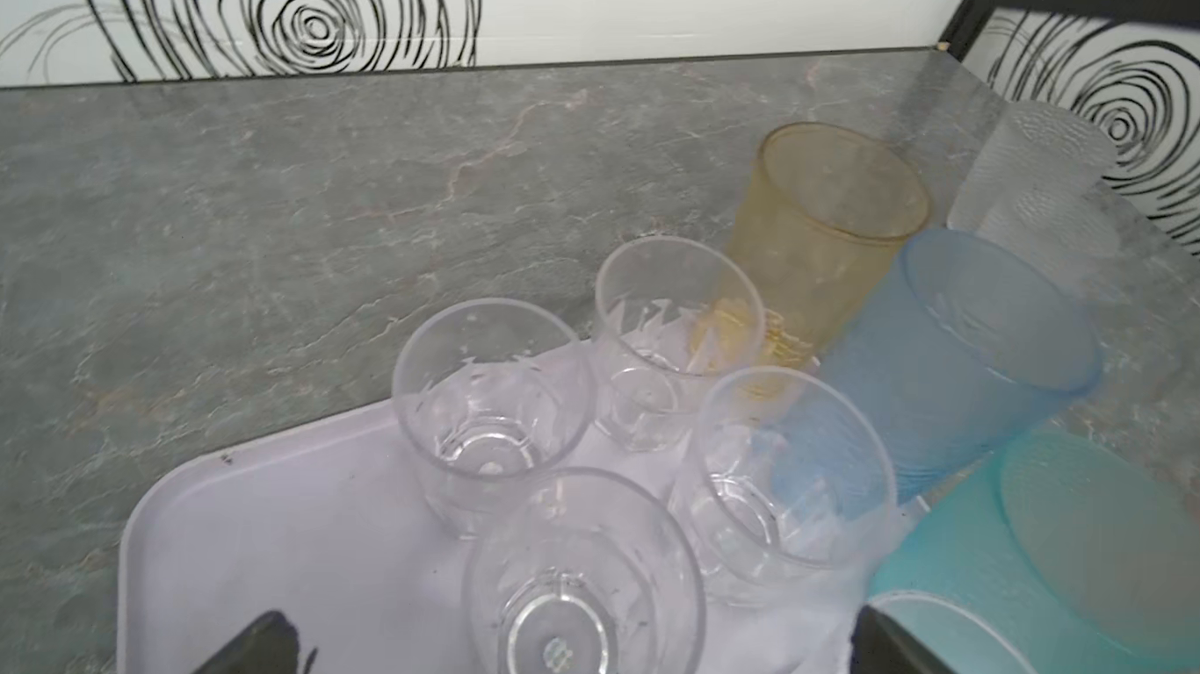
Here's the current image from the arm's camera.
quick one: does the tall blue tumbler at pixel (964, 352) move right or left to get to the tray at pixel (296, 524)? left
quick one: does the tall teal dimpled tumbler at pixel (1064, 546) move right or left to get to the tray at pixel (296, 524)? left
Would the gripper, opening to 5 cm, be too small for the tall blue tumbler at pixel (964, 352)? Yes.
